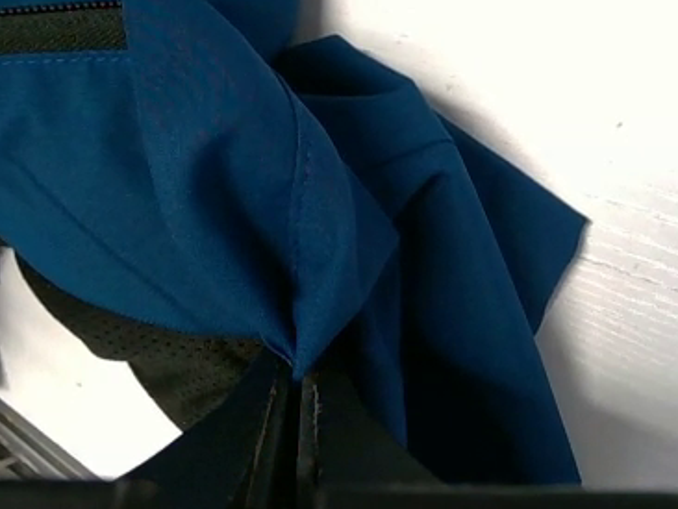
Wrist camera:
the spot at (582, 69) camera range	14.9 centimetres
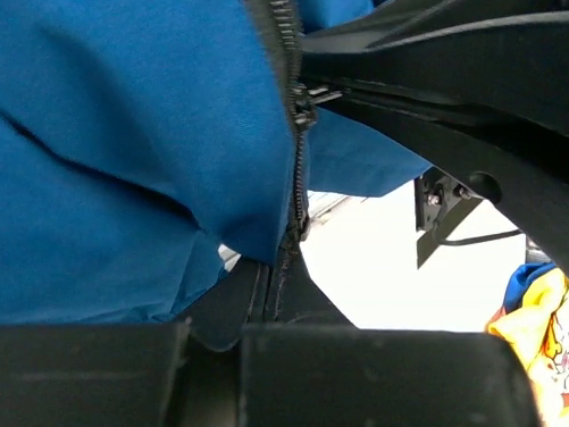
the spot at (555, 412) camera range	67.7 centimetres
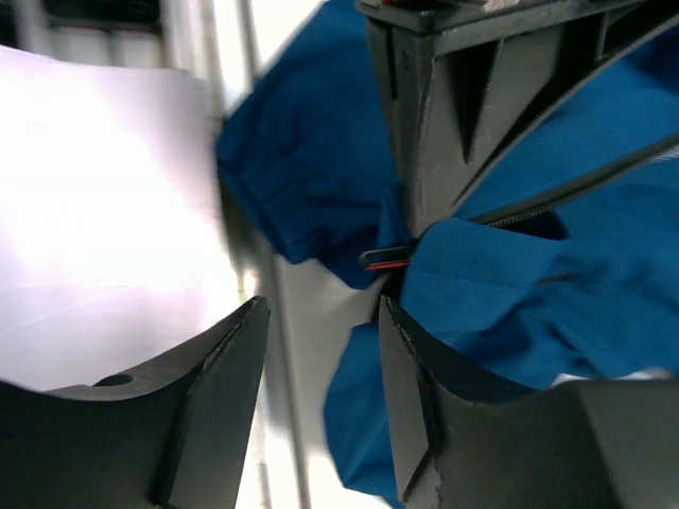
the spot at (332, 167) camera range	23.3 centimetres
